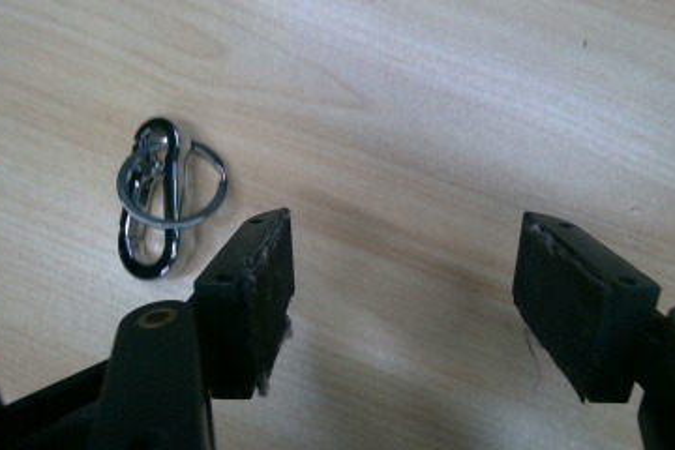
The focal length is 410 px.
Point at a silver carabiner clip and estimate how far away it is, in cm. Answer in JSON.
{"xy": [147, 169], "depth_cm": 12.2}
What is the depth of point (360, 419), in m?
0.120
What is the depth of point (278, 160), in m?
0.125
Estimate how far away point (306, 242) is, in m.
0.123
